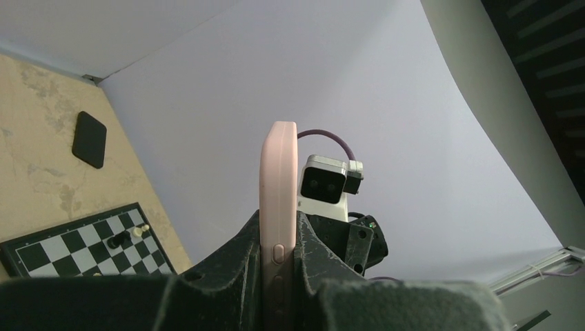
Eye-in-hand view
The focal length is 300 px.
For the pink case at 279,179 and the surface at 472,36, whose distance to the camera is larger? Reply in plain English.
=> Depth comparison of the pink case at 279,179 and the surface at 472,36: the farther is the surface at 472,36.
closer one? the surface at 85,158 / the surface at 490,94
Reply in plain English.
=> Comparing how far the surface at 85,158 and the surface at 490,94 are from the camera, the nearer is the surface at 85,158.
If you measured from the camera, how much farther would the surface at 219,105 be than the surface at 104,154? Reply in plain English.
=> The surface at 219,105 is farther from the camera than the surface at 104,154 by 15.7 centimeters.
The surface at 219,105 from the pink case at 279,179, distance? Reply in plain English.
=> The segment joining the surface at 219,105 and the pink case at 279,179 has a length of 81.3 centimeters.
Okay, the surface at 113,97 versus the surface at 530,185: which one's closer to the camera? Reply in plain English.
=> Between the surface at 530,185 and the surface at 113,97, the nearer to the camera turns out to be the surface at 113,97.
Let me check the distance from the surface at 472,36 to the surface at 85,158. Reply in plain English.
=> A string stretched from the surface at 472,36 to the surface at 85,158 would measure 243.7 centimeters.
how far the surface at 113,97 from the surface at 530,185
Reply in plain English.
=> The vector from the surface at 113,97 to the surface at 530,185 has a length of 256.4 centimeters.
